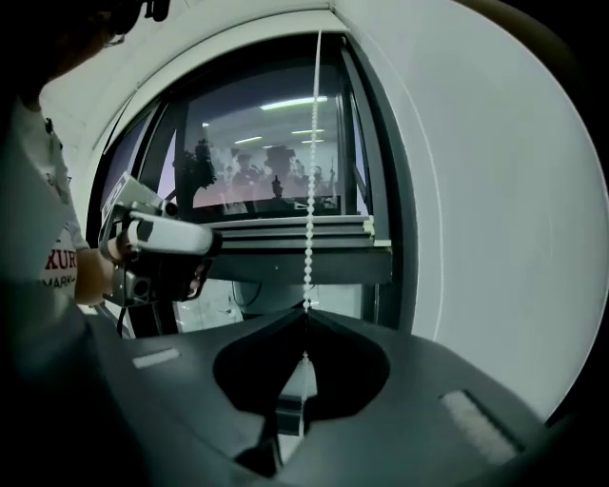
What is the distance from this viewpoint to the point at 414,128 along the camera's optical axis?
6.81 inches

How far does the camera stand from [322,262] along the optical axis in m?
0.270

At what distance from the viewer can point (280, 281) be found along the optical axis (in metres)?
0.279

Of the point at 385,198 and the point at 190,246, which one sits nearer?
the point at 190,246

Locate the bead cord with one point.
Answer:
(313, 144)

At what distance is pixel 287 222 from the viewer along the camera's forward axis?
0.895 ft

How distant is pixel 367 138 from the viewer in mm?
248

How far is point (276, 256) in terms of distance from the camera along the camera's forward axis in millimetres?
279

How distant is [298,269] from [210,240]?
0.629 ft

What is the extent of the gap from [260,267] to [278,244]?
0.065 meters

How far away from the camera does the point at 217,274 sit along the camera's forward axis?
293 mm

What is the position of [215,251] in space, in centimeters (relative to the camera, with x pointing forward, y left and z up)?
(10.6, 7.6, -0.9)

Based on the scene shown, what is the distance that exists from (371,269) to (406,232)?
0.095 m

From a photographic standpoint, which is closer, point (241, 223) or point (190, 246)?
point (190, 246)

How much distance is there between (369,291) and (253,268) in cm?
32.0

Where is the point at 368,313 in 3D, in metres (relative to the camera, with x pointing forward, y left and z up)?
(0.377, -0.178, -0.214)

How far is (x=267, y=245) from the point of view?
0.880 feet
